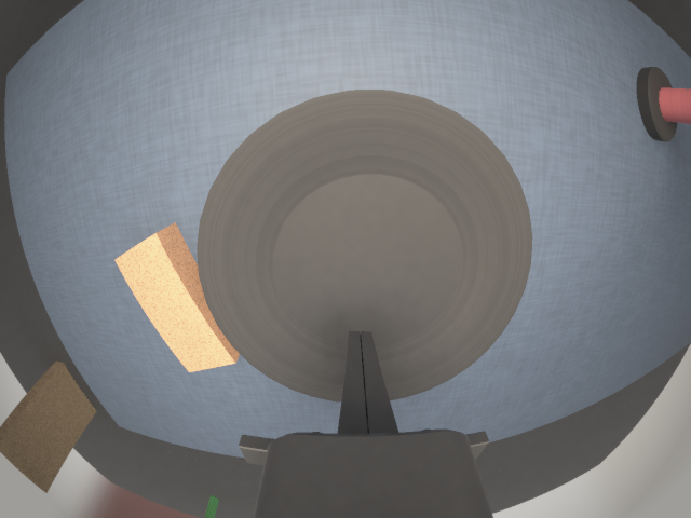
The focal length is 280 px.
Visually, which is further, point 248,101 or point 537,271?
point 537,271

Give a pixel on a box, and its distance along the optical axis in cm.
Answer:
(176, 299), 19.1 cm

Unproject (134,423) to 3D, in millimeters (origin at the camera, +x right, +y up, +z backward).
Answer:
(-376, -293, -330)

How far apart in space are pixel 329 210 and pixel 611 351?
470mm

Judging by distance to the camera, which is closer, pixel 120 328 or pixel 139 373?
pixel 120 328

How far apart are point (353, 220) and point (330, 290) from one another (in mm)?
59

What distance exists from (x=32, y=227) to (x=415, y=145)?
0.455 meters

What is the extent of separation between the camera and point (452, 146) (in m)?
0.162

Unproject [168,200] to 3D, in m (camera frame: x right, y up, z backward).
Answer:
(-0.144, 0.048, -0.191)

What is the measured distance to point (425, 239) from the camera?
0.659 ft

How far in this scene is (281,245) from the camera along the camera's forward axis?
7.97 inches

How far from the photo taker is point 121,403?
0.307 m

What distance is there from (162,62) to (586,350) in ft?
1.861

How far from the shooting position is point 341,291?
0.217m

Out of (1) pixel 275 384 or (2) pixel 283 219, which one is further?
(1) pixel 275 384

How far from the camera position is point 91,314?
0.238 meters

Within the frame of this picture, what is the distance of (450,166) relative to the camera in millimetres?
173

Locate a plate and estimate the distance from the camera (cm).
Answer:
(364, 242), 20.2 cm

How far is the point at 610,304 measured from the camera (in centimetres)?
23.7
